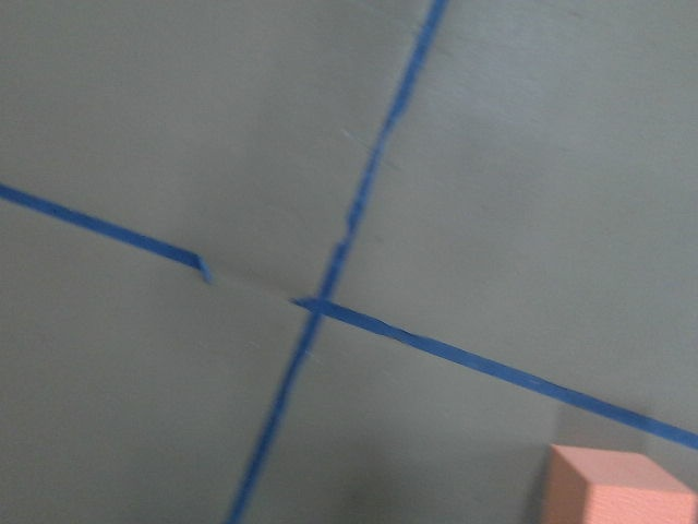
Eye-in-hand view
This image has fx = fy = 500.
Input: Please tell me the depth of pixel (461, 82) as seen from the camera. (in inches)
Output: Approx. 13.1in
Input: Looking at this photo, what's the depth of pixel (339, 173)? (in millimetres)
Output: Approx. 339mm
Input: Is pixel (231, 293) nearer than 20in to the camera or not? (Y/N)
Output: Y
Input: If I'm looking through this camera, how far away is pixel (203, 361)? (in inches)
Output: Approx. 13.5in
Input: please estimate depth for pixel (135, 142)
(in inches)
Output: Approx. 13.5in
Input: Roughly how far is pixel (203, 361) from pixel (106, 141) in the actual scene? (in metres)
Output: Approx. 0.164m
